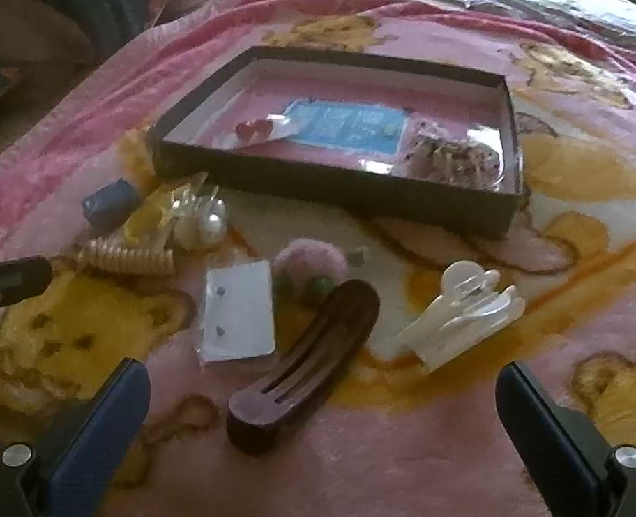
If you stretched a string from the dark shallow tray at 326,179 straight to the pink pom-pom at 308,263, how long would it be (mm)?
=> 85 mm.
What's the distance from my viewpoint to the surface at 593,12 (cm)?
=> 84.0 cm.
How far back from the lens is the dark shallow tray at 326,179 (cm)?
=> 29.8 cm.
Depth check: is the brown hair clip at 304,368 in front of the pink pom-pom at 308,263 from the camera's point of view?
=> Yes.
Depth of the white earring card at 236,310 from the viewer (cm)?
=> 23.5 cm.
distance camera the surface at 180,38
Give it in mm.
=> 595 mm.
